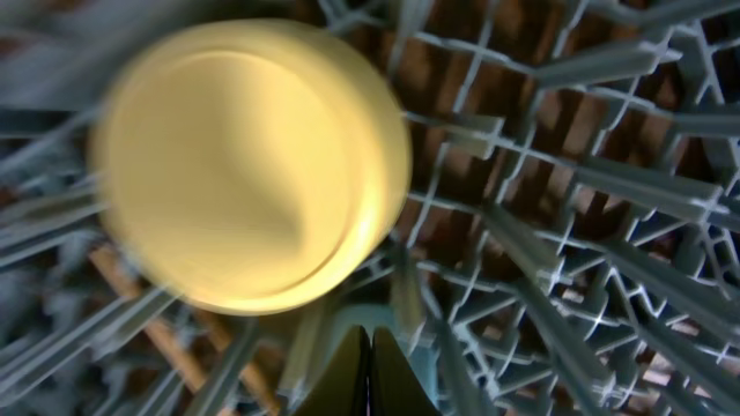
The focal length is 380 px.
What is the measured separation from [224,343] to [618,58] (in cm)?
23.1

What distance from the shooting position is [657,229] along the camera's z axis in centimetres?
20.4

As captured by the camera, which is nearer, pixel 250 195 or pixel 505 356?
pixel 250 195

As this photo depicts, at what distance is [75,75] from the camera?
0.16m

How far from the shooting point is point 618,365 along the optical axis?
227 mm

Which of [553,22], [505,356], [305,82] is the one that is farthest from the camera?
[505,356]

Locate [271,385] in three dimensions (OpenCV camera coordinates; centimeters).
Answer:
(-6.0, 11.3, 23.6)

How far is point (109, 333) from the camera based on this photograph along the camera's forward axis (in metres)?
0.15

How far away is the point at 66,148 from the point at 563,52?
0.883 feet

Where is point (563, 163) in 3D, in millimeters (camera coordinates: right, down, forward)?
(104, -23, 197)

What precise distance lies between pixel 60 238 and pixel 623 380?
0.33 m

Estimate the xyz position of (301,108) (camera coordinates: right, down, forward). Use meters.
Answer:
(-0.020, -0.030, 0.114)

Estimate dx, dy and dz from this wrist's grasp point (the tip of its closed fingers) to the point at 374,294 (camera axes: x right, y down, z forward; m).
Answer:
(0.004, 0.016, 0.126)

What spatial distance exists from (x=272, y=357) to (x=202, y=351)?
43 mm

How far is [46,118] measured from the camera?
7.77 inches

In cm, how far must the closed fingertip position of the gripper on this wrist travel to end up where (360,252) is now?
4.1

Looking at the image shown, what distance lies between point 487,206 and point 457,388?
9.4cm

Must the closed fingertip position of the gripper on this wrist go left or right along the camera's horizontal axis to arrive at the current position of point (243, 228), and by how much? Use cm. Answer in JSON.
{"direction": "left", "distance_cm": 4.0}

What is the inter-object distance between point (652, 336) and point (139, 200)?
260 mm

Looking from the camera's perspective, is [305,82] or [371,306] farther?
[371,306]

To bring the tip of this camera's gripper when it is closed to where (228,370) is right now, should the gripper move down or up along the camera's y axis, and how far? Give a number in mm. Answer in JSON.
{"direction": "down", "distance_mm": 50}

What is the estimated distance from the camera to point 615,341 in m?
0.22

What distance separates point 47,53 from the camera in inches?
5.44

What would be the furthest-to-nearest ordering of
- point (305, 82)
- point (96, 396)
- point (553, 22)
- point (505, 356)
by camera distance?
point (96, 396)
point (505, 356)
point (553, 22)
point (305, 82)

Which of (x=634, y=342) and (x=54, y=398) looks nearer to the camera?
(x=634, y=342)

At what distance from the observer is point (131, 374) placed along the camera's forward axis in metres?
0.24

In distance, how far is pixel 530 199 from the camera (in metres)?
0.21
